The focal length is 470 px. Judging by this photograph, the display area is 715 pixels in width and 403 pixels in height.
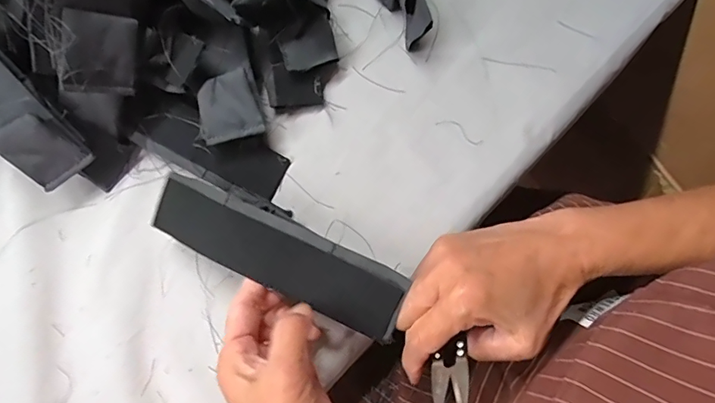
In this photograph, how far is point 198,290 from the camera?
35.4 cm

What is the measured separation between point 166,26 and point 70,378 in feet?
0.878

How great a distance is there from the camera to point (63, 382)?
0.345m

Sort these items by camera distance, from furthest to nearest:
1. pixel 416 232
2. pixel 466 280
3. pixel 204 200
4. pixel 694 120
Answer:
pixel 694 120 → pixel 416 232 → pixel 204 200 → pixel 466 280

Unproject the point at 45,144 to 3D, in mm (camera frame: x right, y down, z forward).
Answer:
(-218, -40, 328)

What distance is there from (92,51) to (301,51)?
5.77 inches

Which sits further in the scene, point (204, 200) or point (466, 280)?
point (204, 200)

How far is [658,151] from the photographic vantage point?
54.4 centimetres

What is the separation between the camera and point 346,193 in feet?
1.220

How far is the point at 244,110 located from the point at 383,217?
13.4 centimetres

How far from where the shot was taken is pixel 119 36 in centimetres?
31.8

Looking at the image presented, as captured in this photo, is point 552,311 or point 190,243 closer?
point 552,311

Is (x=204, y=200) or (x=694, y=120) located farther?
(x=694, y=120)

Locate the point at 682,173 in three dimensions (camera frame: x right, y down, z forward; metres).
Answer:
(0.366, -0.031, 0.529)

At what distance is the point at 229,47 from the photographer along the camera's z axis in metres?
0.367

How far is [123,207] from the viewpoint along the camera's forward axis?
1.204 ft

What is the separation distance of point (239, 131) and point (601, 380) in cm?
28.0

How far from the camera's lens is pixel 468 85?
15.19 inches

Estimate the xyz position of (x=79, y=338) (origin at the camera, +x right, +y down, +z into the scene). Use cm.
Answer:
(-20.7, 10.2, 34.9)

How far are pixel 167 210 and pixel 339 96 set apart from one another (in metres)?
0.161

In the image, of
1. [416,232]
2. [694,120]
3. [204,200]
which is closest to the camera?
[204,200]

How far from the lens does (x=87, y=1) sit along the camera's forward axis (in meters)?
0.307

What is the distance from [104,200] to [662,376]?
38.1 cm
